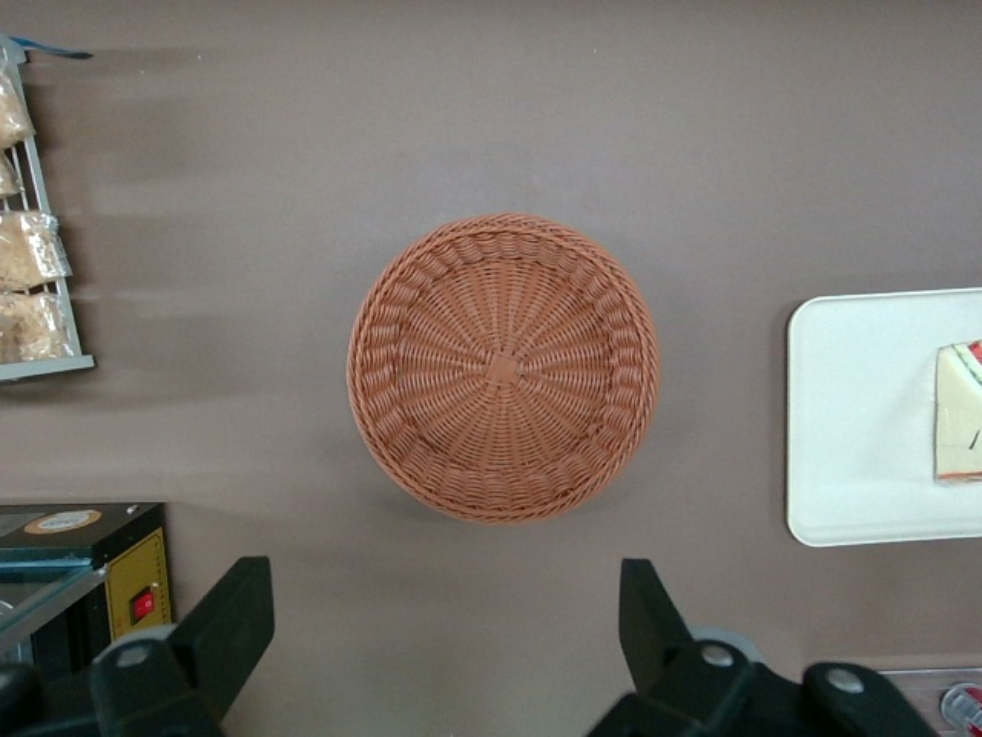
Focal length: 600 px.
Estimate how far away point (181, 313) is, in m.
0.61
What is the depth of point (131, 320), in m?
0.61
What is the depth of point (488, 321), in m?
0.60
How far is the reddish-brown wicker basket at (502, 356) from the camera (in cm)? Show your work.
Physical size ≈ 29.3 cm
Edges: (393, 478), (612, 258)
Apparent size = √((612 − 393)² + (478 − 258)²) = 310 px
Depth = focal length × physical size / apparent size = 600 × 29.3 / 310 = 56.7 cm
